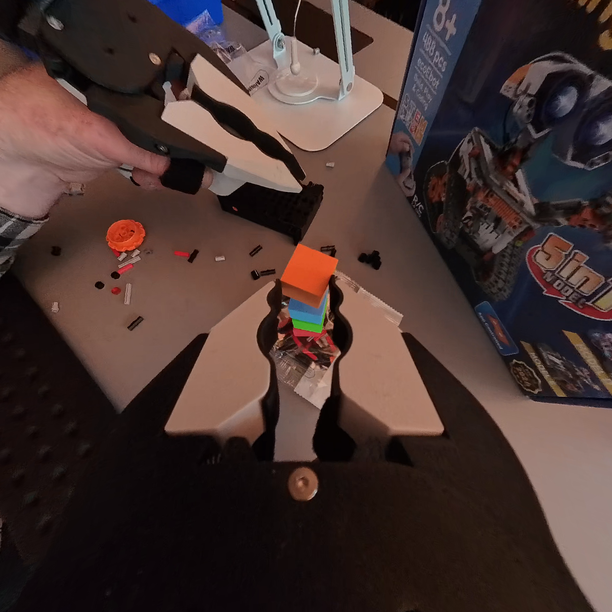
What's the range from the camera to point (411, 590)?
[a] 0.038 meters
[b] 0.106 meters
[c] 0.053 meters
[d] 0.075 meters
[a] 0.038 meters
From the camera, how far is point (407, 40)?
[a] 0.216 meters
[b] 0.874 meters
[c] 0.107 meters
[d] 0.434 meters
[d] 0.434 meters
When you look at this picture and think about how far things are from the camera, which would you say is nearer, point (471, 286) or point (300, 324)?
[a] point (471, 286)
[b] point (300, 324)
[b] point (300, 324)
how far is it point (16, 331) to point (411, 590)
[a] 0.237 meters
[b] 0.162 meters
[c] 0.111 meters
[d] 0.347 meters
[d] 0.347 meters
